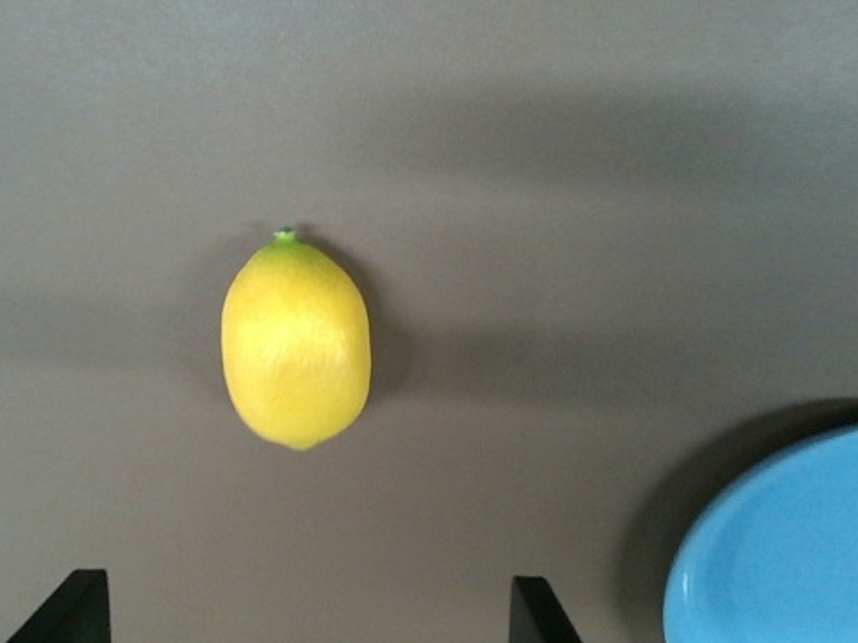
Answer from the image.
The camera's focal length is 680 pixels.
Prompt: Based on the image, should the gripper go right or left to steer clear of the lemon near (296,343)?
Response: right

Prompt: Judging by the picture, is the gripper right of the blue plate near (788,594) or left of it?
Response: left

Prompt: Against the lemon near (296,343), is the blue plate near (788,594) down or up in the picture?
Response: down

Prompt: After the gripper moves 20 centimetres in its pointing direction, are the fingertips beyond the point level with the lemon near (296,343)? Write 1 for yes and 0 for no.
Response: 1

